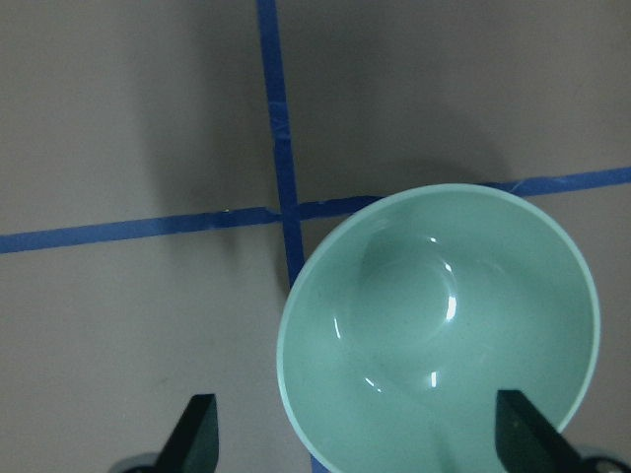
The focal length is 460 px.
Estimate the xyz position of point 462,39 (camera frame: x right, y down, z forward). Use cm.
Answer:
(7.8, -10.7, 24.5)

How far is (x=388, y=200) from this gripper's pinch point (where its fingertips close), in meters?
0.080

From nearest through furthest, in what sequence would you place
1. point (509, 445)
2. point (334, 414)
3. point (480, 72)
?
point (509, 445), point (334, 414), point (480, 72)

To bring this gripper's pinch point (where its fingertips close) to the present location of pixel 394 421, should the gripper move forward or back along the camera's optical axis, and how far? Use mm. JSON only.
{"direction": "forward", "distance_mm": 87}

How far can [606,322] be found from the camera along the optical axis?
11.39 inches

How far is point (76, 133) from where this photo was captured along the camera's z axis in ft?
0.765

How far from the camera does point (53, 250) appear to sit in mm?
243

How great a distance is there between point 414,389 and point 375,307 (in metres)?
0.052

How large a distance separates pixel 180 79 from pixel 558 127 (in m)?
0.210

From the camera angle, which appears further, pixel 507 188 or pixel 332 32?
pixel 507 188

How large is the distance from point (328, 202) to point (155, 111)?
10.2cm

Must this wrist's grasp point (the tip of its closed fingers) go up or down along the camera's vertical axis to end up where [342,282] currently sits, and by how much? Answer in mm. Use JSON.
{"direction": "up", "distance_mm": 33}

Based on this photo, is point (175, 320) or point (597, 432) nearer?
point (175, 320)

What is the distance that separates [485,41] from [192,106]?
0.525 feet

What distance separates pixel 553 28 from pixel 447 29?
0.061m

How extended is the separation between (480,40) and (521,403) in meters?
0.194

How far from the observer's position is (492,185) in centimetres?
26.2

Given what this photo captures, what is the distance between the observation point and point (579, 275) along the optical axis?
0.654 feet

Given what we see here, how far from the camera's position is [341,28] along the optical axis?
0.778 ft

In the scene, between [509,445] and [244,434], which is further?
[244,434]

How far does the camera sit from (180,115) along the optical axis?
237 millimetres

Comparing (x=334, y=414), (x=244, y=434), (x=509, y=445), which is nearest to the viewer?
(x=509, y=445)

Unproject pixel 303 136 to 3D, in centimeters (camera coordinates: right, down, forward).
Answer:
(-0.8, -5.5, 24.6)

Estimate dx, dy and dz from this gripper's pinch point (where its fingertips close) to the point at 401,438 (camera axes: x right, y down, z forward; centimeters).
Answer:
(3.1, 4.7, 7.8)

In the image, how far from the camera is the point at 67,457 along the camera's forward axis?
0.267 metres

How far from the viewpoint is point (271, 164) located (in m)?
0.247

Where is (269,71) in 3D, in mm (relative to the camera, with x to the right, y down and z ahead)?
(-25, -87, 237)
